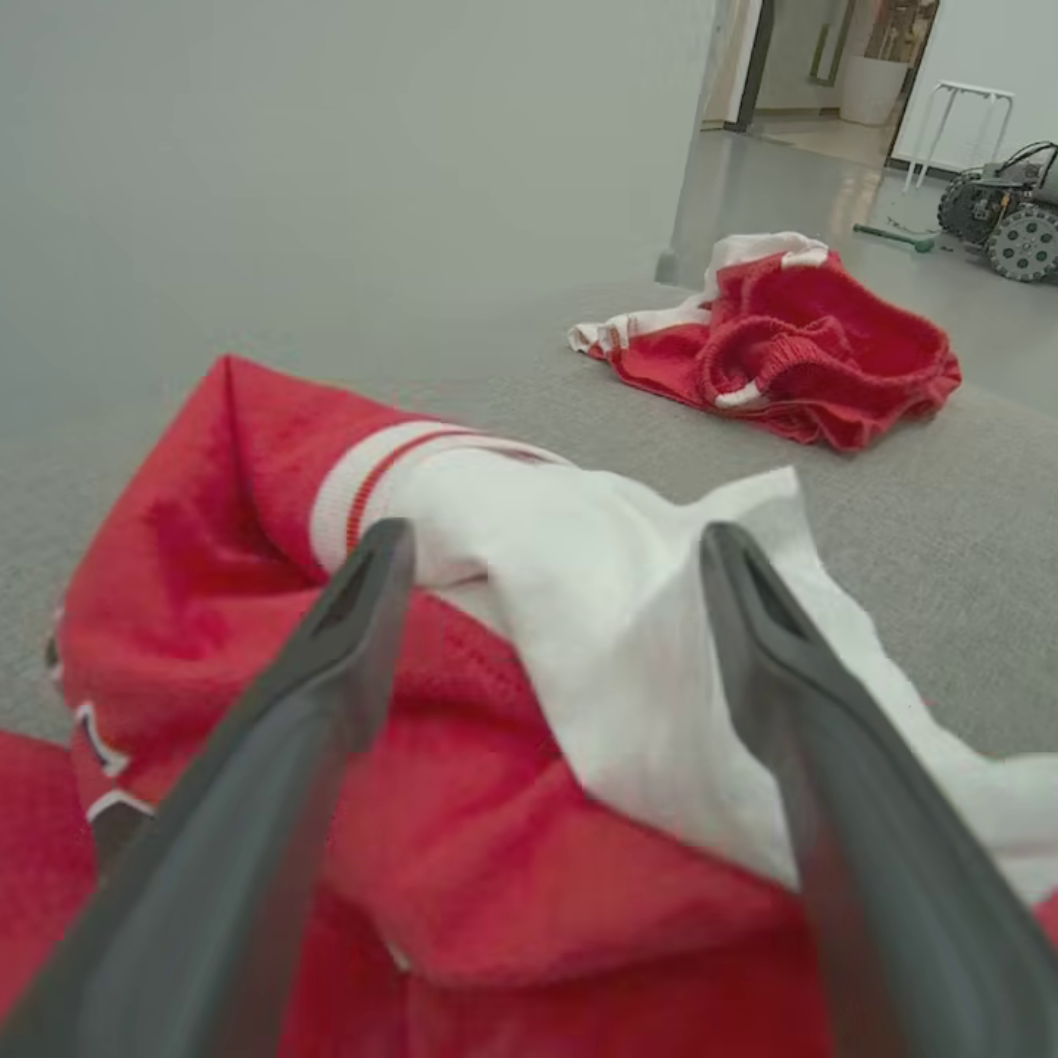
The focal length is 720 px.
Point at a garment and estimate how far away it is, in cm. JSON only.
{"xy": [786, 350], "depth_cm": 33.0}
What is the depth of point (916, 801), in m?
0.064
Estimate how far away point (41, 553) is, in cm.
23.4
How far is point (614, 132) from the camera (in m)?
0.876
